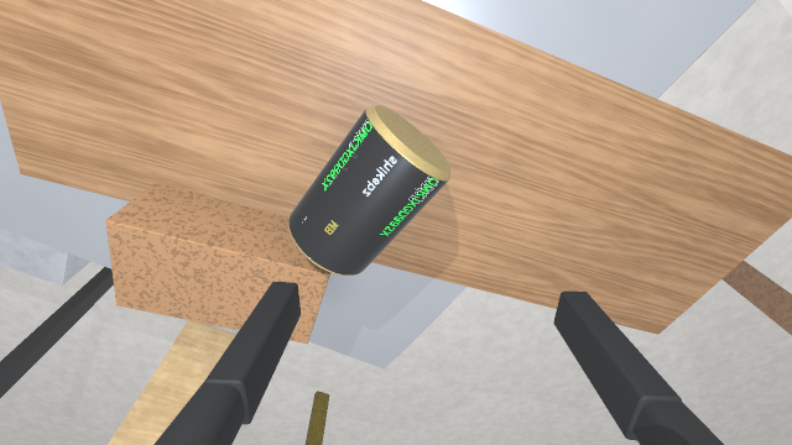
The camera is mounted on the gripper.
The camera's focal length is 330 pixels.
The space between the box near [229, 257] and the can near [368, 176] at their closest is 0.3 inches.
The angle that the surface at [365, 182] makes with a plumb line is 66 deg.
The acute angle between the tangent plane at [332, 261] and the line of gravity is 87 deg.
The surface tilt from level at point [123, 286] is 0 deg.
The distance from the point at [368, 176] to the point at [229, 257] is 5.0 inches.
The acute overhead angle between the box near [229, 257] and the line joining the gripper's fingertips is 19 deg.
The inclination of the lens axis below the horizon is 58 deg.
